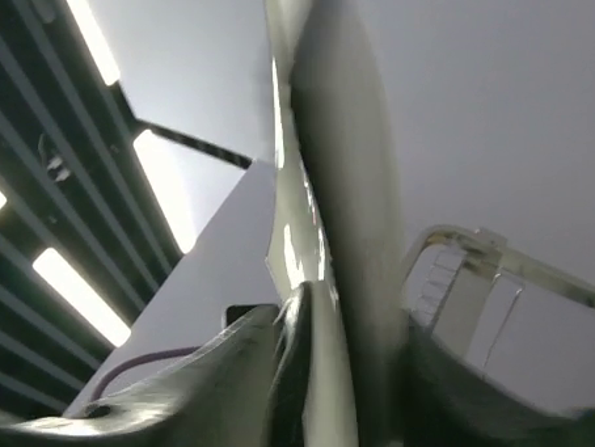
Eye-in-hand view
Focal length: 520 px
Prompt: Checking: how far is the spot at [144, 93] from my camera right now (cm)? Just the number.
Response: 122

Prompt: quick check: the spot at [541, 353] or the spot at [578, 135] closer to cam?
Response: spot at [578, 135]

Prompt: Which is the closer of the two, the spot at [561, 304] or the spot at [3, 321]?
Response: spot at [561, 304]

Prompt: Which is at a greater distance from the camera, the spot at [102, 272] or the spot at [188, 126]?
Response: spot at [102, 272]

